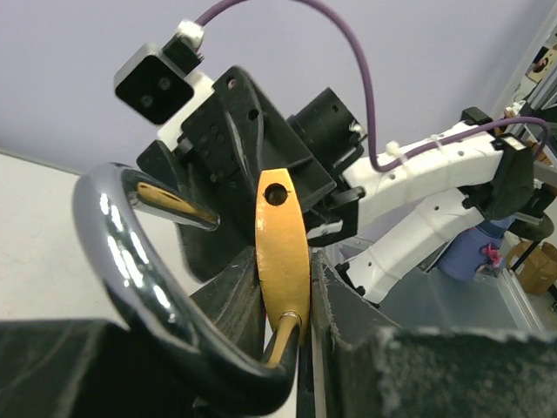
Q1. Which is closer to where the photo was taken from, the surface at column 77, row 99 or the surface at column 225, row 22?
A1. surface at column 225, row 22

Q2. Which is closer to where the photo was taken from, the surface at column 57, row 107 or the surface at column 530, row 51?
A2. surface at column 530, row 51

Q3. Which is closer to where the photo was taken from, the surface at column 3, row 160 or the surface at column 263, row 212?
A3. surface at column 263, row 212

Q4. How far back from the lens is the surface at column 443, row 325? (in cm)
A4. 74.9

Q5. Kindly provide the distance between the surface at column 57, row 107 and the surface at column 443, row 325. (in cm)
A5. 88.6

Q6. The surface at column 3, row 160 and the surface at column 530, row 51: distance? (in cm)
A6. 101.0

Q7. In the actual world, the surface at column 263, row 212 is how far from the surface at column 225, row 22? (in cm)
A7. 61.9

